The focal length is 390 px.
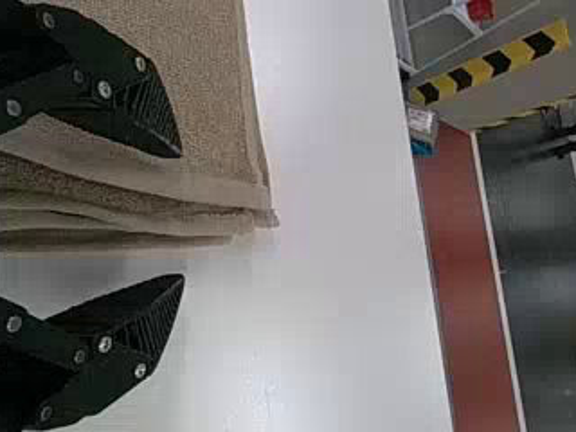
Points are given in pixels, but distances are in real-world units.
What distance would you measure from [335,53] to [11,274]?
31.4cm

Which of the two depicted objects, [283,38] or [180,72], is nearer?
[180,72]

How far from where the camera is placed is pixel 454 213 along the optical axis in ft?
7.77

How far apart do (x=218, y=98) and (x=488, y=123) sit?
8.766 ft

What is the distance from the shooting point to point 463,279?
228.6 centimetres

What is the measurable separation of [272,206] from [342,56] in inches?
7.47

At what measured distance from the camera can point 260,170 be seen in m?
0.27

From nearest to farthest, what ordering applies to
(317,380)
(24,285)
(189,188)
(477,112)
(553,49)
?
(24,285), (189,188), (317,380), (553,49), (477,112)

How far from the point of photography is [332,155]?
0.34 m

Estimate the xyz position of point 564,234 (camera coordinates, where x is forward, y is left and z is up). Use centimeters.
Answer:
(419.3, -316.9, -21.7)

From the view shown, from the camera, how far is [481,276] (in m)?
2.47

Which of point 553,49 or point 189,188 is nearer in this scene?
point 189,188

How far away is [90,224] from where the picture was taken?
7.64 inches

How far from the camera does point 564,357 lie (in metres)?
3.34

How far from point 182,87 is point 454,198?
2443mm

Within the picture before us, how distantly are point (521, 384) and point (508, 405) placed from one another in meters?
0.30

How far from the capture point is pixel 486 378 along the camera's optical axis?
2239 millimetres

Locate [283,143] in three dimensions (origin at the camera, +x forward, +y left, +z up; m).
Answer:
(0.303, 0.003, 0.056)

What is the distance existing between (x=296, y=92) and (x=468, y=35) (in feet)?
6.39

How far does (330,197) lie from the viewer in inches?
12.88

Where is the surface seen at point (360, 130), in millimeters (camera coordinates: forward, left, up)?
(374, -71, 83)

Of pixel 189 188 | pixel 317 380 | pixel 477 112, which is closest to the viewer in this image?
pixel 189 188

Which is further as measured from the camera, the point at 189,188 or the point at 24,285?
the point at 189,188
